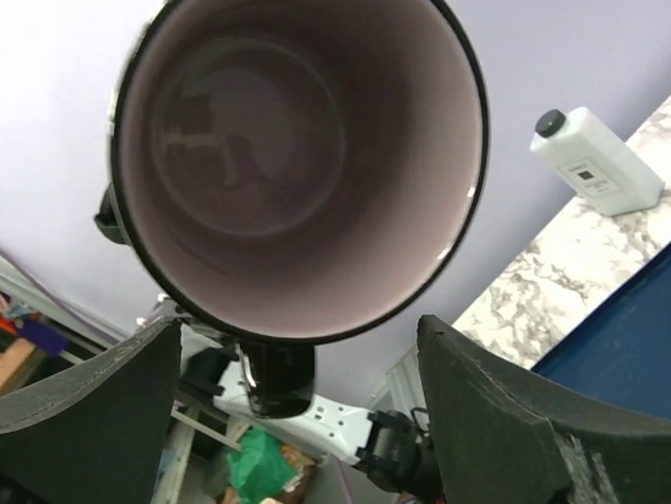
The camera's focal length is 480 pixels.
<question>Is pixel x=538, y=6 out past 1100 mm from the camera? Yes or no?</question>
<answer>No</answer>
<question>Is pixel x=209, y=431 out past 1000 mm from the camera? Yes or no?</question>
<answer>Yes</answer>
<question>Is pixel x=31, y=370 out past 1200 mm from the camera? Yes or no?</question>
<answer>Yes</answer>
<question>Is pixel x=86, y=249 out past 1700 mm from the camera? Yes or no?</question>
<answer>No</answer>
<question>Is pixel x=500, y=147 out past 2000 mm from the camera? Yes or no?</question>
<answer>No</answer>
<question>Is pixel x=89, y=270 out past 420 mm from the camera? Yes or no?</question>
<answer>Yes</answer>
